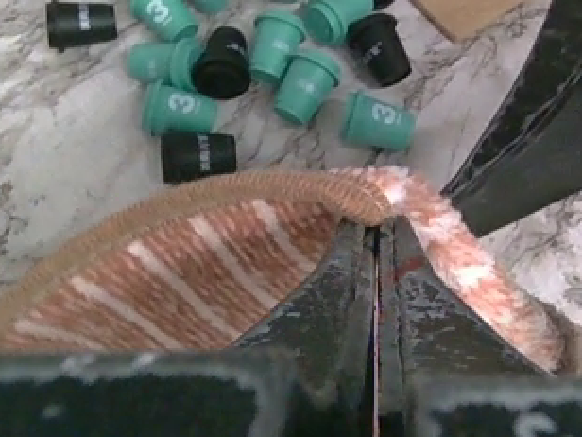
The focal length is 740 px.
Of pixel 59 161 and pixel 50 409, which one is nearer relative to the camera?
pixel 50 409

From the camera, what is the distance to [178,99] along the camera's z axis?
46.0cm

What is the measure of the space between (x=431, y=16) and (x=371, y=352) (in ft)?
1.50

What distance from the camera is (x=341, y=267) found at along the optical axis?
11.2 cm

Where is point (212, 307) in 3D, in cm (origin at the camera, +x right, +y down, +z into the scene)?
(-1.7, 2.0, 17.5)

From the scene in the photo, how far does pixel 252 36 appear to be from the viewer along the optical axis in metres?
0.51

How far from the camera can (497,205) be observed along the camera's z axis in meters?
0.23

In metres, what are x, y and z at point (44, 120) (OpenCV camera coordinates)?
(-0.157, -0.064, 0.494)

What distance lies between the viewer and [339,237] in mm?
128

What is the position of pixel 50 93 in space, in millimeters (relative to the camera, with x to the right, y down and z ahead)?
(-156, -83, 502)

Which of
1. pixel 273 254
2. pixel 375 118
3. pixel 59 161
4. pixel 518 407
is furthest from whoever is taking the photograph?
pixel 59 161

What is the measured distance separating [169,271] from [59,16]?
1.210ft

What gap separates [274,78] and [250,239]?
1.081 ft

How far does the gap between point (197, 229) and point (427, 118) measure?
33.9cm

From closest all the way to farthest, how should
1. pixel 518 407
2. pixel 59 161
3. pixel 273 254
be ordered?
pixel 518 407, pixel 273 254, pixel 59 161

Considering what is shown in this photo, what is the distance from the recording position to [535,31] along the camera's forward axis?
1.648ft

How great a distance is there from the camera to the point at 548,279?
16.95 inches

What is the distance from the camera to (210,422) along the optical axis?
0.115 feet

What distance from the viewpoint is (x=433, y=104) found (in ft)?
1.58

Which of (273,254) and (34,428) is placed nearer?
(34,428)

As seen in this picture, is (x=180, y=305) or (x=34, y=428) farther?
(x=180, y=305)

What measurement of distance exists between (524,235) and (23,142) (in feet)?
1.05
